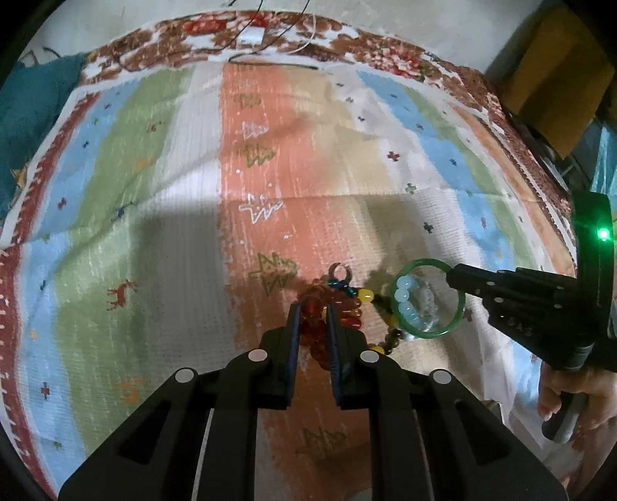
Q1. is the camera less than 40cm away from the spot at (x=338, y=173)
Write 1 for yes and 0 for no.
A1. 1

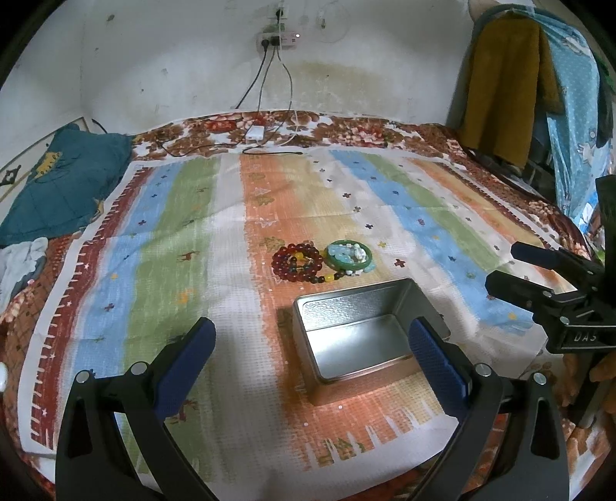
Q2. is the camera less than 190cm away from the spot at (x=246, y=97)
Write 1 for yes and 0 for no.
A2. 1

